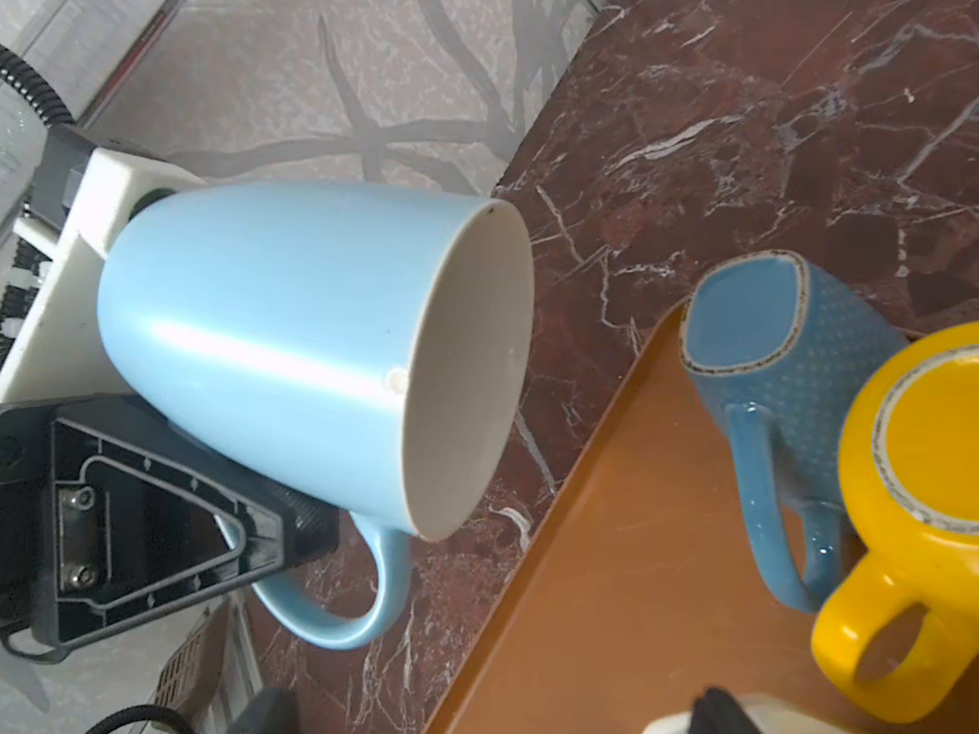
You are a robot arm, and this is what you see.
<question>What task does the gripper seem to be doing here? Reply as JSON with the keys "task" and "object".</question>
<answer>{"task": "moving a mug to or from a tray", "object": "light blue mug"}</answer>
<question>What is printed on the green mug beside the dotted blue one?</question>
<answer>That mug is yellow, not green, and no print is visible.</answer>
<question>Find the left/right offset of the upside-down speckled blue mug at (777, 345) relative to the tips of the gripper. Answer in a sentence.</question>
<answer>Compared with the fingertips, the upside-down speckled blue mug at (777, 345) sits off to the side by 104mm to the right.</answer>
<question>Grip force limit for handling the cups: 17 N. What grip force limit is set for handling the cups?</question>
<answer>The grip force limit is set to 17 N.</answer>
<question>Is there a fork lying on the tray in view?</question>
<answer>No, no fork is visible.</answer>
